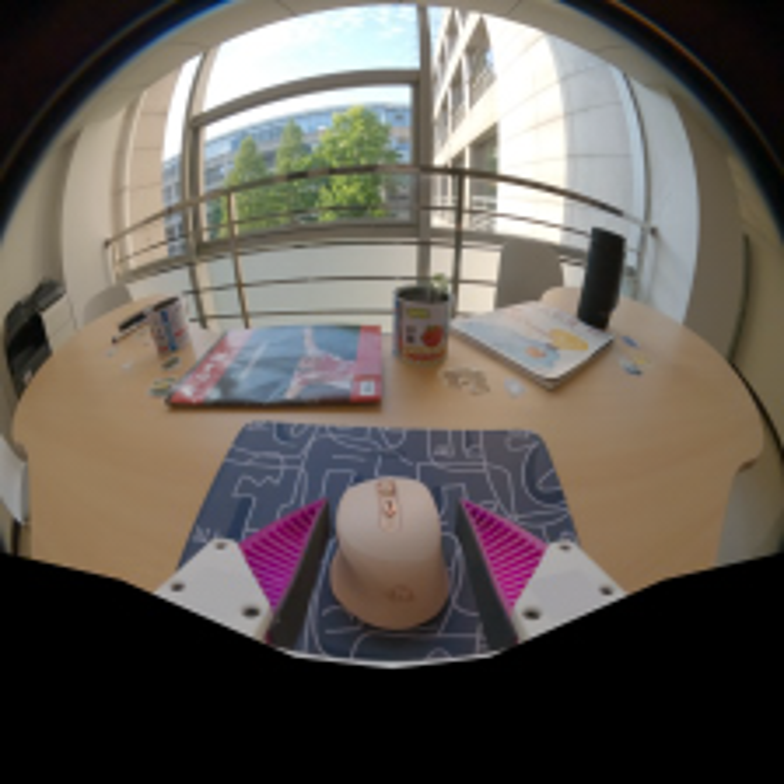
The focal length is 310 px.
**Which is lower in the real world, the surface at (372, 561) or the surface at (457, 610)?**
surface at (457, 610)

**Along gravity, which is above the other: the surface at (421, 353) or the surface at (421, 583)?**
surface at (421, 583)

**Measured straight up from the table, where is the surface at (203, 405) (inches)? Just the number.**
0.0

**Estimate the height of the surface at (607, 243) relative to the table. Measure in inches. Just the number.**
7.5

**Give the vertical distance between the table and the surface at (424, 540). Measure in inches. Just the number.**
2.2

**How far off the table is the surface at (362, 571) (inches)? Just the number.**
1.8

